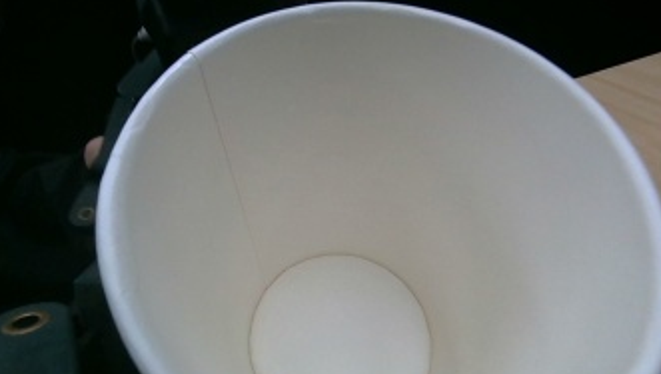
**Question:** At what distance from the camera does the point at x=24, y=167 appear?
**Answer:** about 320 millimetres

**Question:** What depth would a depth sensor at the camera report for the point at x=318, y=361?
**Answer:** about 119 millimetres

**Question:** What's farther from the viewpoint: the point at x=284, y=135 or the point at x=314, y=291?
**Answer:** the point at x=314, y=291

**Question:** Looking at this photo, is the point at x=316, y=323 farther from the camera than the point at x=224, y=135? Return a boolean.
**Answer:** true

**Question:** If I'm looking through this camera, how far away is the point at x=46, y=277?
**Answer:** about 328 millimetres

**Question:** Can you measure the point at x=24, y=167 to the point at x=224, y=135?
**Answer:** about 311 millimetres

